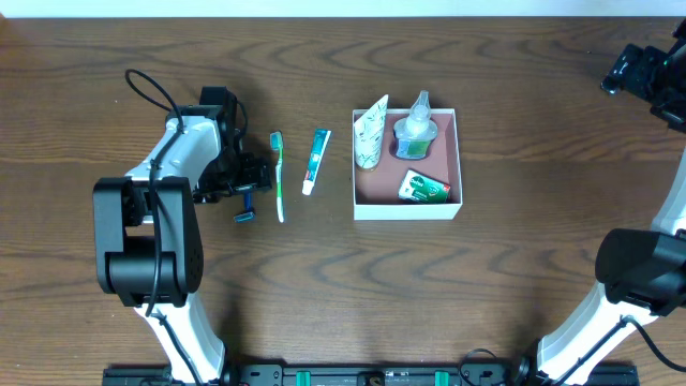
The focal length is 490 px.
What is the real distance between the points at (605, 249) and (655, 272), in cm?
7.9
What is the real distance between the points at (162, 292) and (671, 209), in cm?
51.5
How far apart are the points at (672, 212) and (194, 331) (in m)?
0.54
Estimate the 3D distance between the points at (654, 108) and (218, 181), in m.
0.65
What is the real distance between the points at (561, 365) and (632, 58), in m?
0.42
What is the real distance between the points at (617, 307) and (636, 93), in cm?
27.6
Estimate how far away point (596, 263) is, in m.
0.56
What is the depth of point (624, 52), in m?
0.65
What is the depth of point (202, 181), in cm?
85.4
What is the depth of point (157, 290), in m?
0.51
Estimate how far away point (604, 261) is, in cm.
54.1
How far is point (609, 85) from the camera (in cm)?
65.9
